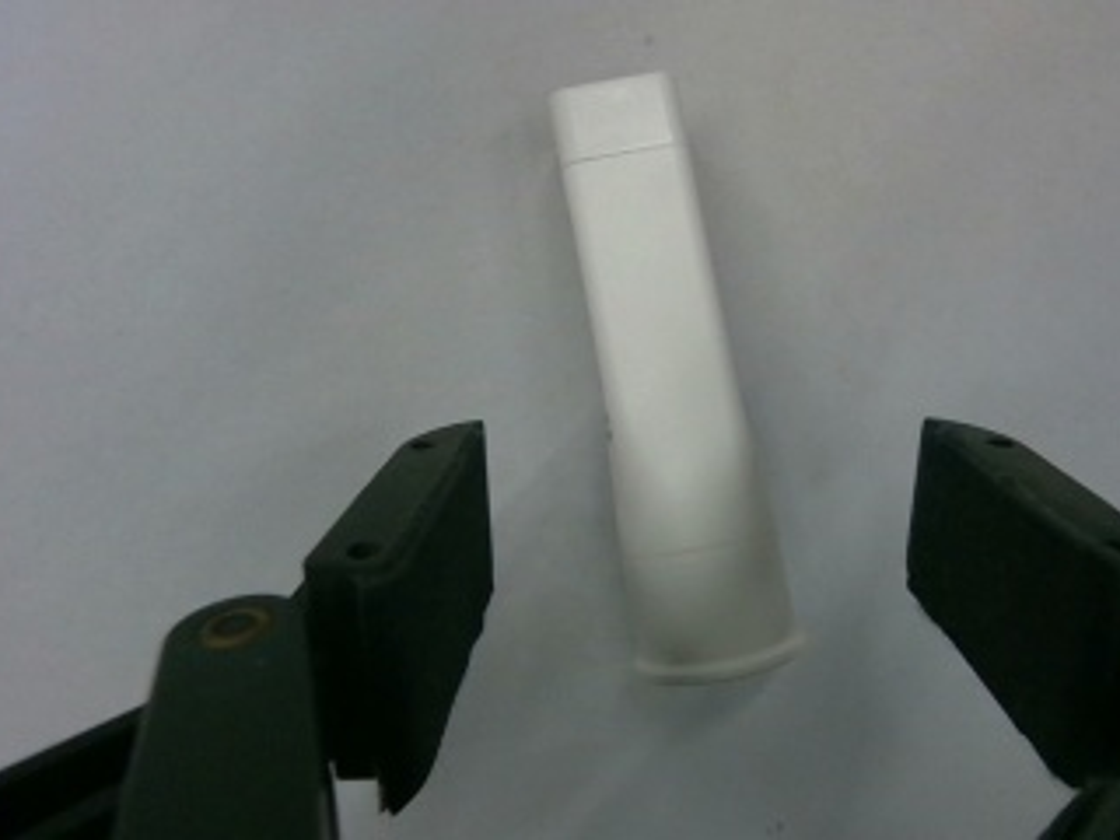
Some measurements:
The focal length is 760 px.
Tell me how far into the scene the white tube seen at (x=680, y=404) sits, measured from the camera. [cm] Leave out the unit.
11.0
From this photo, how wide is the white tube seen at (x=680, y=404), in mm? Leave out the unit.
19
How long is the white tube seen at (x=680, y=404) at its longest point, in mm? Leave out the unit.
89
